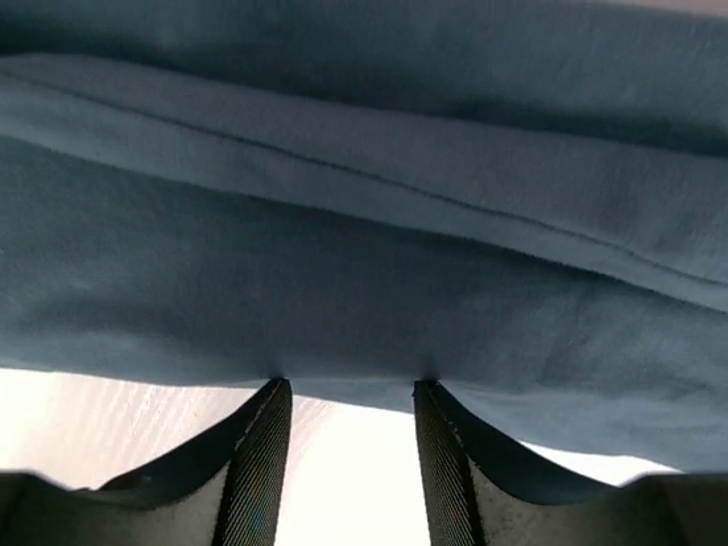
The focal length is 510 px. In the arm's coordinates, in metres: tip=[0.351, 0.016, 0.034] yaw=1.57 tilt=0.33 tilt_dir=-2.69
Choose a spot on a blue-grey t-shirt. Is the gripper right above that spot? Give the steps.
Blue-grey t-shirt: pixel (326, 238)
Spot straight below the gripper: (348, 380)
Error right in the picture: about -0.005 m
Error up in the picture: about 0.044 m
Picture right, in the arm's axes = (cos(yaw), sin(yaw)) = (cos(1.57), sin(1.57)) = (0.001, 1.000)
Picture up, in the arm's axes = (-sin(yaw), cos(yaw)) = (-1.000, 0.001)
Move = error right * picture right + error up * picture up = -0.005 * (0.001, 1.000) + 0.044 * (-1.000, 0.001) = (-0.044, -0.005) m
Goal = tip + move = (0.351, 0.016) + (-0.044, -0.005) = (0.307, 0.011) m
Length of the move = sqrt((-0.044)^2 + (-0.005)^2) = 0.044 m
Lined up (within 0.02 m)? 0.044 >= 0.02, so no
